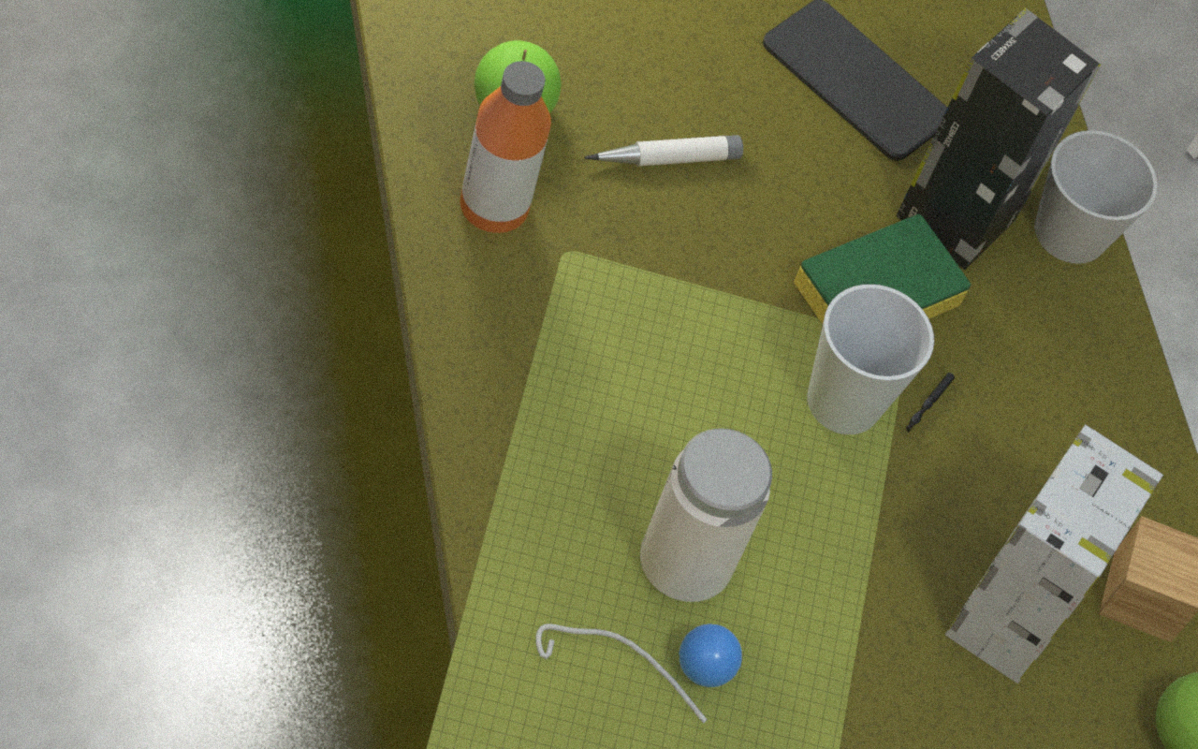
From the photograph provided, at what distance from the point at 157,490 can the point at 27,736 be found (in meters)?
0.28

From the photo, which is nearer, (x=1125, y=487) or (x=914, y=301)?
(x=1125, y=487)

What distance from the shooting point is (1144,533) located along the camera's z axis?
1721mm

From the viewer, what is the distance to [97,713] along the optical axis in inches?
89.19

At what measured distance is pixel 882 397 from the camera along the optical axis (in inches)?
68.04

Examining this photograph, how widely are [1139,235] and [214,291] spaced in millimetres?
1055

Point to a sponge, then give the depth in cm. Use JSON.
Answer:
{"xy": [887, 264], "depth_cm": 183.9}

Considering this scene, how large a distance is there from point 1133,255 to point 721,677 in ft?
4.25

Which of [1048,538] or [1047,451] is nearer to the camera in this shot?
[1048,538]

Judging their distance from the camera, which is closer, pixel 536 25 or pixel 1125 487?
pixel 1125 487

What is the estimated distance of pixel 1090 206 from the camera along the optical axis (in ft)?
6.34

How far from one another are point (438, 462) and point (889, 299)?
0.34 meters

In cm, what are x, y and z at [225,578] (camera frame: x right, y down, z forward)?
(-36.4, 19.8, 236.0)

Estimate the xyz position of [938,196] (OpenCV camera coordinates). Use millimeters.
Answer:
(259, -136, 1853)

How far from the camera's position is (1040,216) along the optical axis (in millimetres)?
1899

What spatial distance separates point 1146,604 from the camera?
5.624ft

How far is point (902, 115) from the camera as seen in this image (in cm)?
194.7

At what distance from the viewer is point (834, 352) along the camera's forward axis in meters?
1.70
